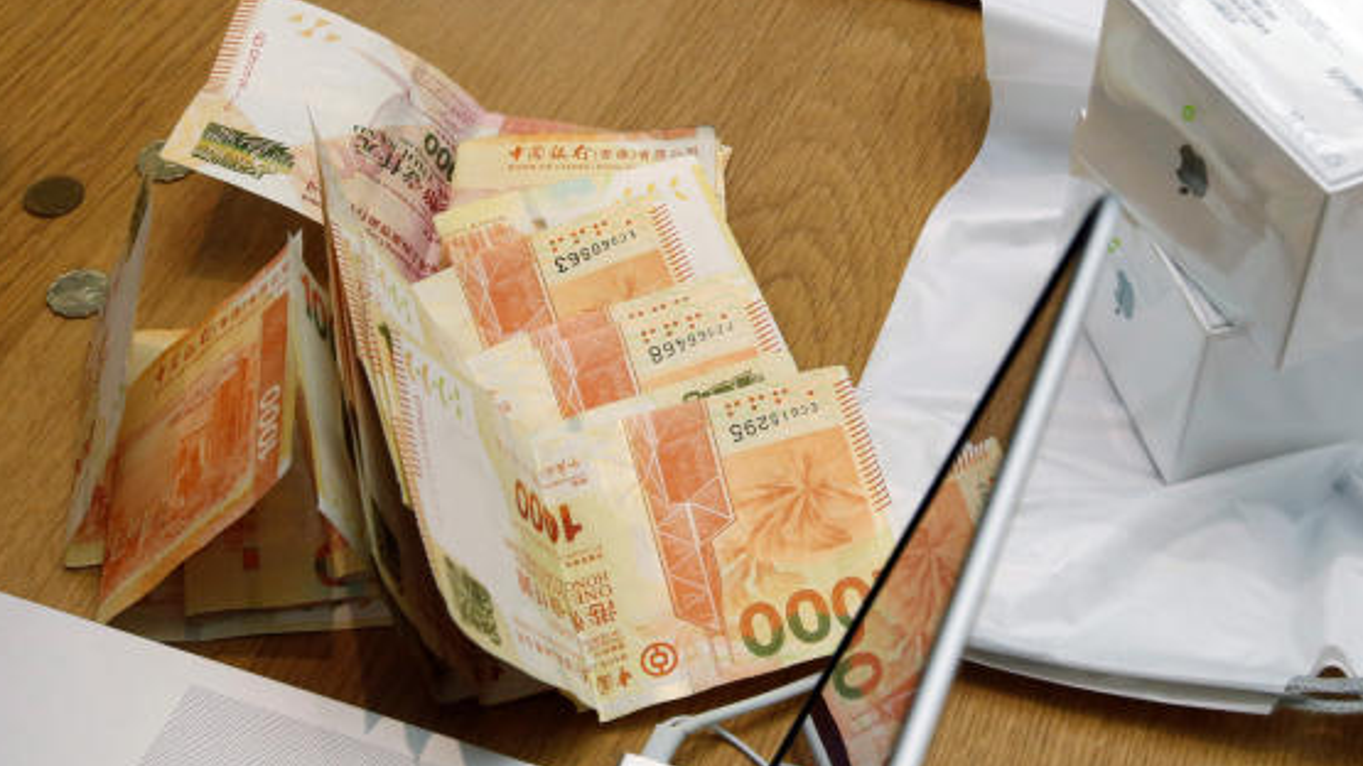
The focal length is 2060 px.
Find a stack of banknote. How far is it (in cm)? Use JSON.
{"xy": [485, 386], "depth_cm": 50.9}
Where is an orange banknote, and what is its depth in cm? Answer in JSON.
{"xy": [200, 438], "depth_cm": 47.7}
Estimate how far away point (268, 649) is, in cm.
48.1
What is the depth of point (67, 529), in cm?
50.0
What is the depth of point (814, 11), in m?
0.62
